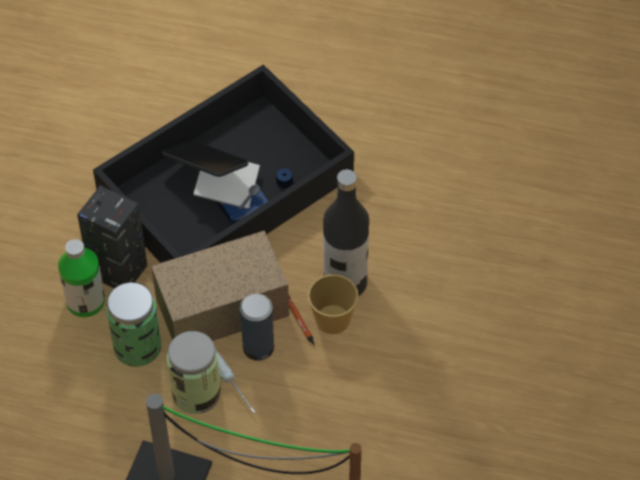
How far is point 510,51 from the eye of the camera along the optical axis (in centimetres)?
337.3

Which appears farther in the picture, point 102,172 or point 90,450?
point 102,172

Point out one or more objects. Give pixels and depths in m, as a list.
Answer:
- cup (332, 302): 3.041 m
- bottle (346, 234): 2.900 m

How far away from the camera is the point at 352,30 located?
340.4 cm

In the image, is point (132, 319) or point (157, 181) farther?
point (157, 181)

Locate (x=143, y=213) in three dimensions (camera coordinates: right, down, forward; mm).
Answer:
(-312, -47, 3159)

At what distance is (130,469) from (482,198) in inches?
31.70

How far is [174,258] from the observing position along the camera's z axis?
302.0cm

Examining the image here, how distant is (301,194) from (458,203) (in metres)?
0.28

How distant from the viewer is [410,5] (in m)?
3.44

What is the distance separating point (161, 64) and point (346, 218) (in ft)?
2.15

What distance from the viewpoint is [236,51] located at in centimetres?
337.6

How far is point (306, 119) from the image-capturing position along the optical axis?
3209 mm

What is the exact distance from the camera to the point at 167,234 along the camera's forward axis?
3.13 metres

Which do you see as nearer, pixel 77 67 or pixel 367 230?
pixel 367 230

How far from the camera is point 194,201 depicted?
3.17 meters

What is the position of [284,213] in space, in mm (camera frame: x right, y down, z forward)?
(-62, -46, 3127)

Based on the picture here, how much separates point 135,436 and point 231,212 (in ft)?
1.48
